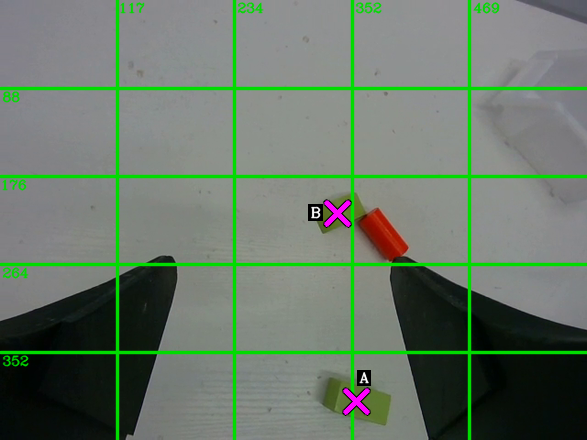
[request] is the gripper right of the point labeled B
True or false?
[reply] false
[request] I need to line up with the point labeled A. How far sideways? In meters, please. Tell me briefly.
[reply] Maybe 0.056 meters to the right.
